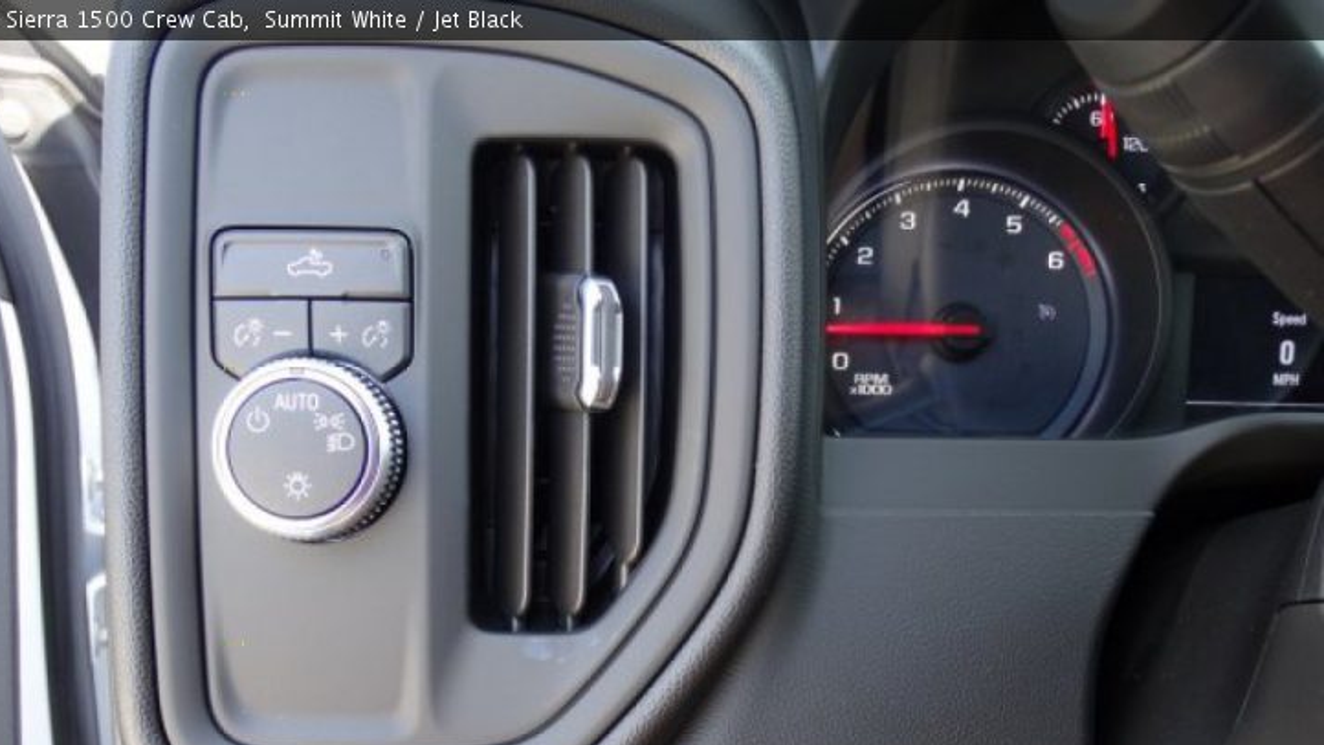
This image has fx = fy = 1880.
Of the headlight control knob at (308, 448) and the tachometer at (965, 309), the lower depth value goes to the headlight control knob.
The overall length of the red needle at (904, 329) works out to 4.8 centimetres.
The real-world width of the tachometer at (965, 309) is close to 9.0 centimetres.
